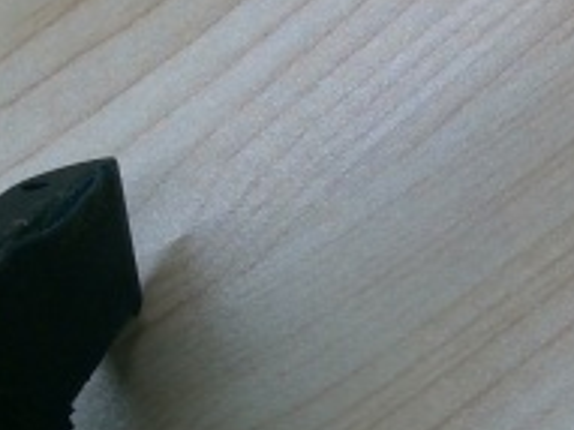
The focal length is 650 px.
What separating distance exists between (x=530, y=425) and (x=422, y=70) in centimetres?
5.8

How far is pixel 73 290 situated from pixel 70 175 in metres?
0.015

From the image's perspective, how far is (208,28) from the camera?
0.114 meters

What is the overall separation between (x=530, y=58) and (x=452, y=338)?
4.9 cm

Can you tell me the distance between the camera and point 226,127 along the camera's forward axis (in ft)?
0.352

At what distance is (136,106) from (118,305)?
38mm

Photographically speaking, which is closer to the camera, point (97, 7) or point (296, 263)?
point (296, 263)

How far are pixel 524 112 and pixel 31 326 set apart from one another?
2.94 inches

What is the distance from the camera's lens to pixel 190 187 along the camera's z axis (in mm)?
105

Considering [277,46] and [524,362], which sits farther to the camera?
[277,46]

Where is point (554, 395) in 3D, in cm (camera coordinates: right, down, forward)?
(3.6, 2.5, 8.5)

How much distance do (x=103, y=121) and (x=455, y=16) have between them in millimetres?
61

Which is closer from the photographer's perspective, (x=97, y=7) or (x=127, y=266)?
(x=127, y=266)

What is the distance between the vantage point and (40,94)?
4.52 inches

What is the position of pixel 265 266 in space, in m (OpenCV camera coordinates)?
(-0.003, 0.007, 0.098)

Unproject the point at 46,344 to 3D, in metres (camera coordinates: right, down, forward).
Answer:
(-0.024, 0.013, 0.072)

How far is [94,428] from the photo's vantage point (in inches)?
3.72

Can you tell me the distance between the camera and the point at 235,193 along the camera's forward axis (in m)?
0.103

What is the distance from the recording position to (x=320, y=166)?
0.336 ft

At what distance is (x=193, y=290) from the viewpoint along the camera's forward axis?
3.89 inches

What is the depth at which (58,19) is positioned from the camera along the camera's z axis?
0.393 feet
